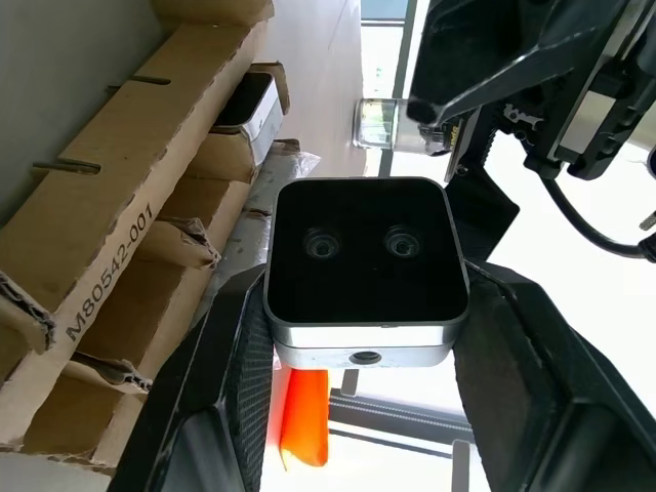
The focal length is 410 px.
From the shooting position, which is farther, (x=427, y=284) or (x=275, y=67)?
(x=275, y=67)

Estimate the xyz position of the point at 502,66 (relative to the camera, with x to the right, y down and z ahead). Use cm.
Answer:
(2.9, -2.9, 6.5)

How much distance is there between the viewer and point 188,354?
6.5cm

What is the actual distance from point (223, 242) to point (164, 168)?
0.178 ft

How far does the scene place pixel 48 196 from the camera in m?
0.119

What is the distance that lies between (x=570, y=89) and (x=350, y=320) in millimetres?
92

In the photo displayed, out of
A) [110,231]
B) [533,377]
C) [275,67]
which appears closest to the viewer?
[533,377]

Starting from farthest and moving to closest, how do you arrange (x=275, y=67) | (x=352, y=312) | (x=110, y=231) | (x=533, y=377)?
(x=275, y=67)
(x=110, y=231)
(x=352, y=312)
(x=533, y=377)

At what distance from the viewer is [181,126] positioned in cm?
13.5

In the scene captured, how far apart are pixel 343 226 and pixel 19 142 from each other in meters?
0.106

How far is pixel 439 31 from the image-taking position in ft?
0.226

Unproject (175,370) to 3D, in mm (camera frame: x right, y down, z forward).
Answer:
(-23, 19, 63)

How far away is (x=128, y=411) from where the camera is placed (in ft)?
0.415

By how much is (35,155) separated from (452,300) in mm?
134

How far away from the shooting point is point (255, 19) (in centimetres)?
17.3

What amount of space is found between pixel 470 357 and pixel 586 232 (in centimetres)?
12.9

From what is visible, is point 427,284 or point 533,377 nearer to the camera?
point 533,377

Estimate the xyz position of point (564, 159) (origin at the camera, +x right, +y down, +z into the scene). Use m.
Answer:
(0.076, -0.027, 0.125)

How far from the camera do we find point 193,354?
0.212ft

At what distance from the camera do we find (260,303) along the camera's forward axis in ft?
0.272

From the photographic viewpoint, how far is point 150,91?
0.148 m

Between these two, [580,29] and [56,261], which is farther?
[56,261]

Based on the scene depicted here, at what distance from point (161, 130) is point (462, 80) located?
0.336 feet
